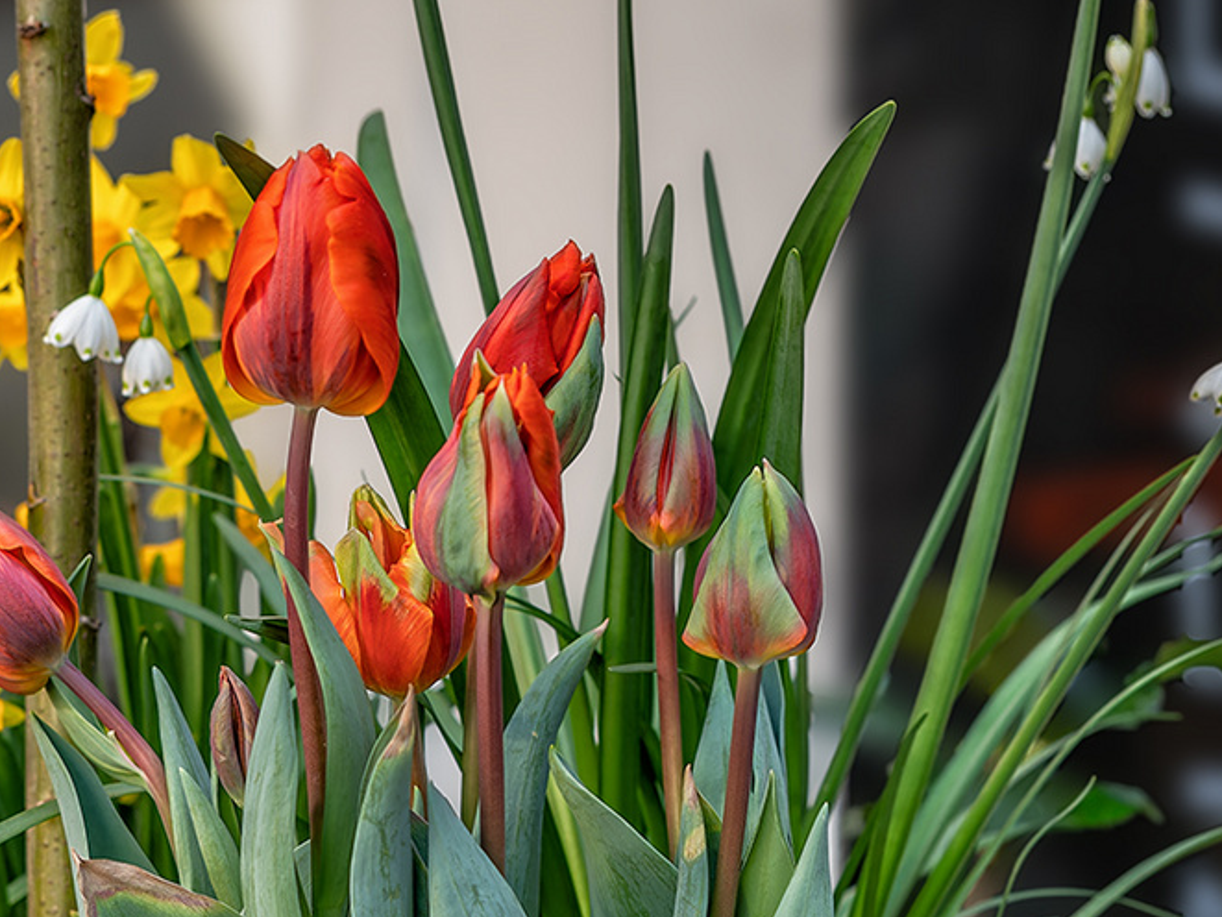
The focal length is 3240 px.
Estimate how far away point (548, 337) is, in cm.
77.3
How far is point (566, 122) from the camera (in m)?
1.86
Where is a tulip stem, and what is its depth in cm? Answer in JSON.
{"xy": [729, 864], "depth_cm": 80.1}
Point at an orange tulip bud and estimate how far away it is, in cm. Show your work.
Position in the image: (313, 291)
Opposite edges: (313, 407), (318, 146)
Size in the image = sqrt((318 - 313)^2 + (407 - 146)^2) = 261 px
True size ≈ 6.2 cm
Distance from the camera = focal length * true size / size in the image = 3240 * 6.2 / 261 = 77.0 cm
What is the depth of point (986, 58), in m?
2.11
